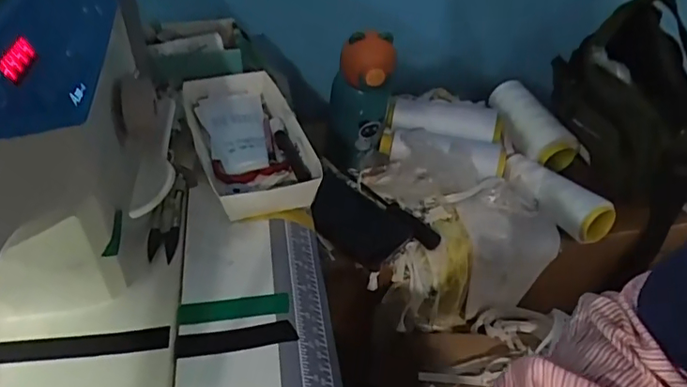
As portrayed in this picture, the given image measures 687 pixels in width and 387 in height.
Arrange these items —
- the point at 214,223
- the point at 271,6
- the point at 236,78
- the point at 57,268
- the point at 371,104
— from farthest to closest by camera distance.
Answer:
the point at 271,6 → the point at 371,104 → the point at 236,78 → the point at 214,223 → the point at 57,268

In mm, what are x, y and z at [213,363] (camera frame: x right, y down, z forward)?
(-84, 110, 340)

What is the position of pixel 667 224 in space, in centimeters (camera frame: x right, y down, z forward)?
(44.8, 4.2, 72.5)

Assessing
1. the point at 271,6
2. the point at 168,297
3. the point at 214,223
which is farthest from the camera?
the point at 271,6

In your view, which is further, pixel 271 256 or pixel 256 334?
pixel 271 256

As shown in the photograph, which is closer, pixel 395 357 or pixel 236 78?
pixel 236 78

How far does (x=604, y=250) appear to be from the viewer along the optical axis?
28.53 inches

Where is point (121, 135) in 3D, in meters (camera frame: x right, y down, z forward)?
(-0.151, -0.039, 0.356)

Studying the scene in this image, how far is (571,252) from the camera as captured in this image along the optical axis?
0.72 meters

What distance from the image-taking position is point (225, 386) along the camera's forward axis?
12.87 inches

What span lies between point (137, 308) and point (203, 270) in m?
0.05

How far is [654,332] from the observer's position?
1.038ft

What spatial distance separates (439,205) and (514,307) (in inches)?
7.87

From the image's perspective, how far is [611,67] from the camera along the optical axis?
0.75m

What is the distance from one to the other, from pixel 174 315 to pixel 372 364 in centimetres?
40.0

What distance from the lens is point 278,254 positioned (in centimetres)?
41.5

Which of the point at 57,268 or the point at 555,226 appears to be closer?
the point at 57,268

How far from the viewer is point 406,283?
2.136 feet

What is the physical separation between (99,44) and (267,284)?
195mm

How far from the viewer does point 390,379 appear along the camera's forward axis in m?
0.71

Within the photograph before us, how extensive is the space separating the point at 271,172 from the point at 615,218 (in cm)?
46.6

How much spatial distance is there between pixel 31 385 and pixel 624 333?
37.0cm

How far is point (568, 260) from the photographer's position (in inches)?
28.45
